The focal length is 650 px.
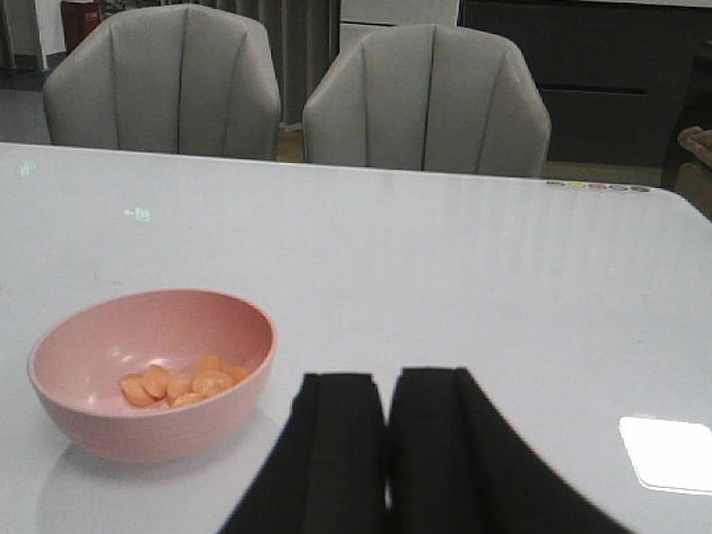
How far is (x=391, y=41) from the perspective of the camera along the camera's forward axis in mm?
1287

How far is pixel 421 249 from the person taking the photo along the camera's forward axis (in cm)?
66.3

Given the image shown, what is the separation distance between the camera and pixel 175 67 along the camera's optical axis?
4.500ft

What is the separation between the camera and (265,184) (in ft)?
2.720

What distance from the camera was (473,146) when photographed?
1278 millimetres

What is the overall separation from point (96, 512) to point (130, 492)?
19mm

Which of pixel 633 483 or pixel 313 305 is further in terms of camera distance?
pixel 313 305

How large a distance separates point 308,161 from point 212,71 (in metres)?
0.299

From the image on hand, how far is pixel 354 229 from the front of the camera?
2.310ft

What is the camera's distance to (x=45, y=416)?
409 millimetres

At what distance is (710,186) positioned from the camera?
144.0 cm

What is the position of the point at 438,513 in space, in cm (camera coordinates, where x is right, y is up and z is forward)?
(1.1, -3.2, 8.6)

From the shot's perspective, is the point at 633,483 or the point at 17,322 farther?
the point at 17,322

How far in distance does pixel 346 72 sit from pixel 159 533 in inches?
41.70

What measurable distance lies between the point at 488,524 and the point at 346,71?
1.247 m

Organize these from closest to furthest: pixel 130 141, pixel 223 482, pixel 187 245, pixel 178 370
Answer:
pixel 223 482 < pixel 178 370 < pixel 187 245 < pixel 130 141

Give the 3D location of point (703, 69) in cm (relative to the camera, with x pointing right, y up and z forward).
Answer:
(105.6, 60.2, 194.0)

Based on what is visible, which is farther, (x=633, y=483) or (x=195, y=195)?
(x=195, y=195)

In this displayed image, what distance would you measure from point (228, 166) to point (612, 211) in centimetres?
50.5

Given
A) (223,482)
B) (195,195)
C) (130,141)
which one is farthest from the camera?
(130,141)

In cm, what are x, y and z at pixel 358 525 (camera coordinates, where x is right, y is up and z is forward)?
(0.0, -3.1, 8.0)

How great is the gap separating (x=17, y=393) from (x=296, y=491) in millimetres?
407

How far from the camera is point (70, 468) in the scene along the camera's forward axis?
0.370m
